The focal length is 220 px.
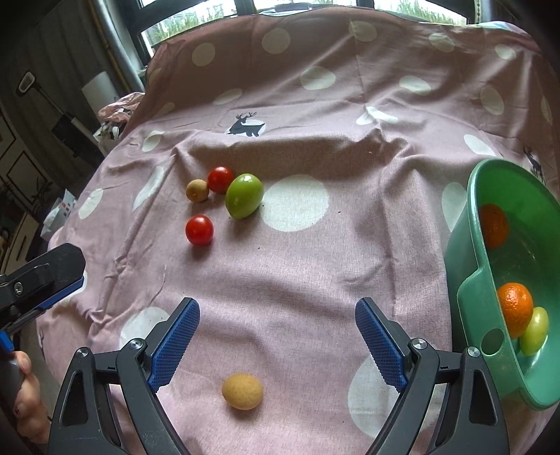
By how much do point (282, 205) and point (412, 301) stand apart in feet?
0.478

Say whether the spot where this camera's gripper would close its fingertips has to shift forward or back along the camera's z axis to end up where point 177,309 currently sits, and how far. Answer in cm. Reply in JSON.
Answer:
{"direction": "back", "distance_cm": 3.1}

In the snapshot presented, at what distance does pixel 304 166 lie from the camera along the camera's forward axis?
223 millimetres

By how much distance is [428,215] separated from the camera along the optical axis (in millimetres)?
139

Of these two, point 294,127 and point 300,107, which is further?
point 300,107

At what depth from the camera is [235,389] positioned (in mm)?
109

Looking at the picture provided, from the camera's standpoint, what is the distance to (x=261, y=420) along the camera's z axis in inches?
4.30

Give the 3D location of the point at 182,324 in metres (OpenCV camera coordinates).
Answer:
(-0.047, 0.041, 0.092)

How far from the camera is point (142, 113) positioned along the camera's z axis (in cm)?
44.4

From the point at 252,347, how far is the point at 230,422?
0.201 ft

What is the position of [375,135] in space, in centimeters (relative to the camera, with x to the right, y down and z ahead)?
(10.3, -11.2, 19.6)

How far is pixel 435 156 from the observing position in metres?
0.172

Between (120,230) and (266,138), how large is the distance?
22.1 cm

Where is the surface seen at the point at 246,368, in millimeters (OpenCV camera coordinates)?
(-24, 93, 136)

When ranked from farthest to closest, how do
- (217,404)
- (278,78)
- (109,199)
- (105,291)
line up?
(278,78) > (109,199) > (105,291) > (217,404)

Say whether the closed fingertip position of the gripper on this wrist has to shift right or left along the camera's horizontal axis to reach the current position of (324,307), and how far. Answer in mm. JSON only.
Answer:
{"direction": "right", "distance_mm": 32}

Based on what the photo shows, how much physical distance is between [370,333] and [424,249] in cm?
8.2

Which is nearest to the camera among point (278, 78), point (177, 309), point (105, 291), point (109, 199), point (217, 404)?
point (177, 309)

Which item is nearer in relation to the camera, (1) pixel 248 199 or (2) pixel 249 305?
(2) pixel 249 305

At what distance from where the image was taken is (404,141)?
7.31 inches

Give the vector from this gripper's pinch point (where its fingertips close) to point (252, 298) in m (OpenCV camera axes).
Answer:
(-0.022, 0.009, 0.037)

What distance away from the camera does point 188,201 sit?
0.782 ft

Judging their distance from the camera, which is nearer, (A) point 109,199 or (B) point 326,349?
(B) point 326,349

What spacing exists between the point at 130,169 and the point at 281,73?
35.7 cm

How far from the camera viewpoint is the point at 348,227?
0.608 ft

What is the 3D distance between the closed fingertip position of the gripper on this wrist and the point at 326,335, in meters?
0.045

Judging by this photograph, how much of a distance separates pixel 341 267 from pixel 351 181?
0.311ft
